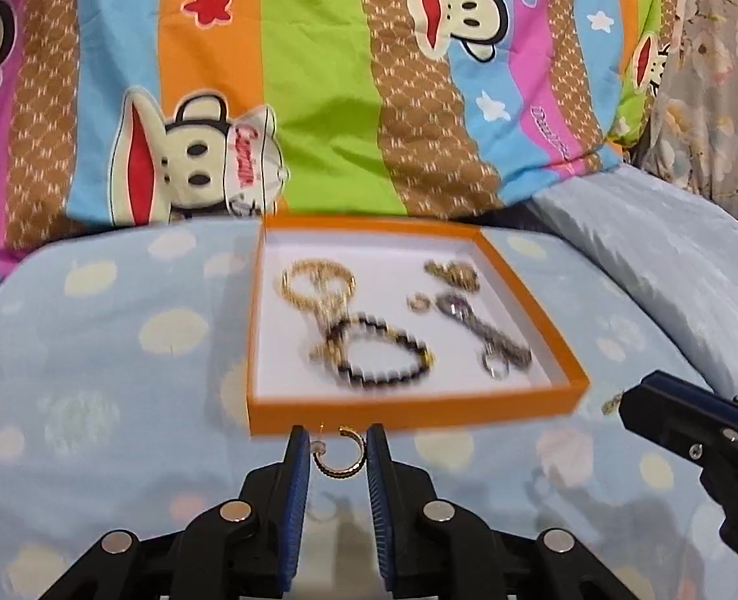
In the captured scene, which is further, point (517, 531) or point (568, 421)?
point (568, 421)

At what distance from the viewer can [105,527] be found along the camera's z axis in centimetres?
13.3

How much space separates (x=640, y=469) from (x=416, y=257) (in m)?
0.263

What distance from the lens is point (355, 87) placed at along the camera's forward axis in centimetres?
46.0

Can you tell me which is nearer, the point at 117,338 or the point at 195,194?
the point at 117,338

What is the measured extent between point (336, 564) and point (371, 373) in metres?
0.121

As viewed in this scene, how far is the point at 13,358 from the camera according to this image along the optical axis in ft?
0.636

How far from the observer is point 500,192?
504 millimetres

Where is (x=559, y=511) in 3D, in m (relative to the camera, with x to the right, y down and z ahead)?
(0.109, 0.113, 0.178)

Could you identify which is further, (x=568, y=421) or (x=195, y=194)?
(x=195, y=194)

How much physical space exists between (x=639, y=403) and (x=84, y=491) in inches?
9.98

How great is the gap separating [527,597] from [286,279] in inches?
10.62

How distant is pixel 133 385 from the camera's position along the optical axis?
203 millimetres

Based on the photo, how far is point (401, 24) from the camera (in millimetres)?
476

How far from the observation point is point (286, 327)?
0.865ft

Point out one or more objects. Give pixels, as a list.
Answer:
- gold hoop earring [340, 462]

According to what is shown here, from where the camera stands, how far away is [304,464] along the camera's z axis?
9.9cm

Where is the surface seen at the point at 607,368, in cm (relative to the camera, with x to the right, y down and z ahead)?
(19.9, 5.2, 28.1)
